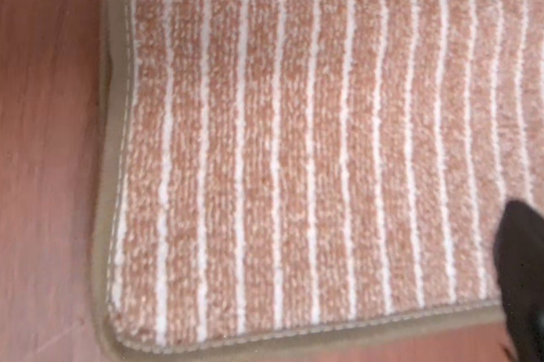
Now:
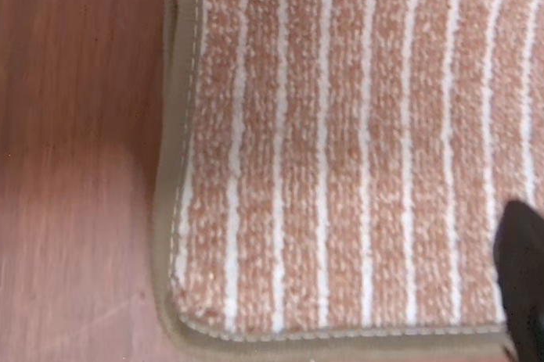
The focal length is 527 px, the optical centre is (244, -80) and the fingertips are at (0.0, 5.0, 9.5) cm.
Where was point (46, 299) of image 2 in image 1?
out of view
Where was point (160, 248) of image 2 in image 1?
[98, 278]
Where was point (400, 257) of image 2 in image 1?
[306, 267]
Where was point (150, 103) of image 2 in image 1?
[87, 149]
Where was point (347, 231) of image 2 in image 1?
[261, 248]
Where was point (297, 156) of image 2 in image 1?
[218, 188]
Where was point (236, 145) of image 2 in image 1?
[165, 182]
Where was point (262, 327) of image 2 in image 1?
[188, 338]
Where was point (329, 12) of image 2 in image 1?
[244, 61]
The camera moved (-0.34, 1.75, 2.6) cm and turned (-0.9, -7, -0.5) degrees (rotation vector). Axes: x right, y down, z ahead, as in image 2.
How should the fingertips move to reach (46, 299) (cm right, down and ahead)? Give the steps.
In image 1: out of view, so can't triangulate
Depth by eye ≈ 14.4 cm
Right of the camera ≈ -5.4 cm
Down from the camera ≈ 9.7 cm
Offset = (right, down, depth) - fingertips = (-5.4, 9.7, 14.4) - (0.0, 5.0, 9.5) = (-5.4, 4.7, 4.9) cm
If I closed now, would that point be between the fingertips? no
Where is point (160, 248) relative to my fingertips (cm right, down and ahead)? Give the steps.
In image 1: (98, 278)
Lens distortion: small
With the camera's turn undone = (98, 278) rotated by (0.9, 7, 0.5) degrees = (164, 256)
Shift in y = 256 - 248 = 8 px, too small to triangulate
Depth by eye ≈ 14.4 cm
Right of the camera ≈ -2.3 cm
Down from the camera ≈ 8.4 cm
Offset = (right, down, depth) - fingertips = (-2.3, 8.4, 14.4) - (0.0, 5.0, 9.5) = (-2.3, 3.4, 4.9) cm
If I closed now, would that point be between the fingertips? no
